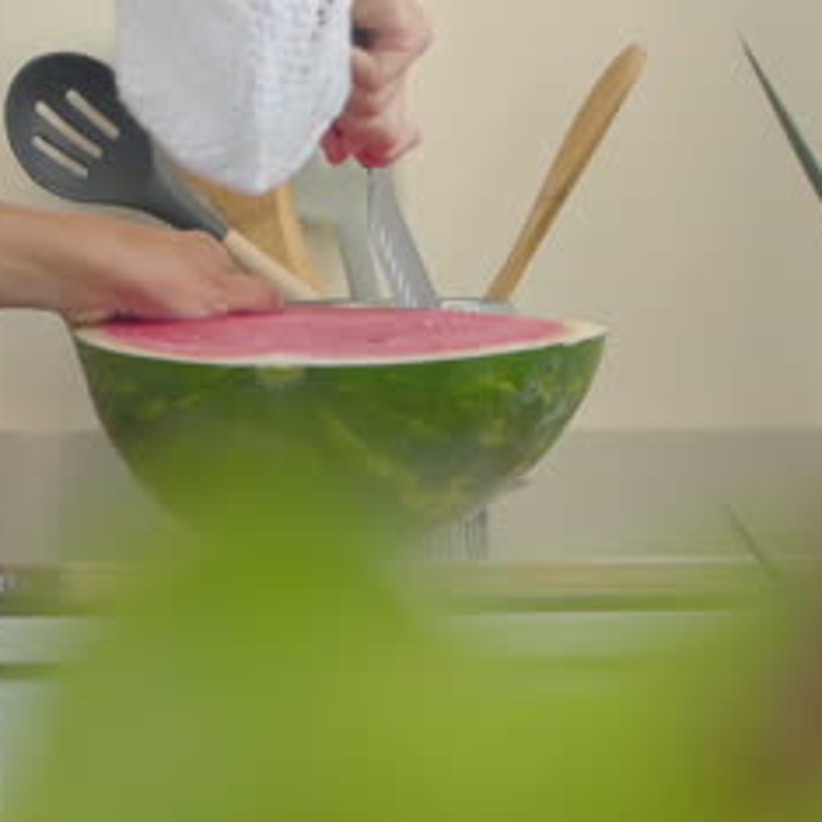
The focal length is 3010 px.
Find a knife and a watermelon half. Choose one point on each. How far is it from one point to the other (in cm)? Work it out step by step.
Knife: pixel (397, 246), depth: about 162.2 cm
Watermelon half: pixel (337, 404), depth: about 120.6 cm
Offset across the image: about 9.5 cm
Depth offset = 162.2 - 120.6 = 41.6 cm
Total distance = sqrt(offset across the image^2 + depth offset^2) = sqrt(9.5^2 + 41.6^2) = 42.7 cm
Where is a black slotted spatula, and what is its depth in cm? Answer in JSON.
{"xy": [113, 155], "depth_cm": 155.3}
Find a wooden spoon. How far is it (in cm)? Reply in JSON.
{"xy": [571, 166], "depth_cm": 157.5}
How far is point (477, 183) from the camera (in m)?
1.751
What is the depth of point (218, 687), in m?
0.533
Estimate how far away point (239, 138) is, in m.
0.981
